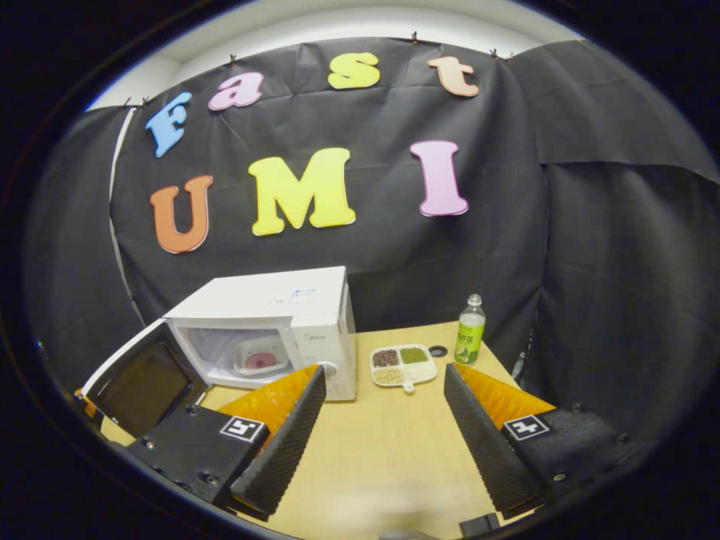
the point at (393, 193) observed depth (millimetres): 752
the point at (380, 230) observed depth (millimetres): 784
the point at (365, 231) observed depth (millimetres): 787
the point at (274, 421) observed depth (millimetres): 76
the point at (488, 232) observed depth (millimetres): 760
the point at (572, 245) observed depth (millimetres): 588
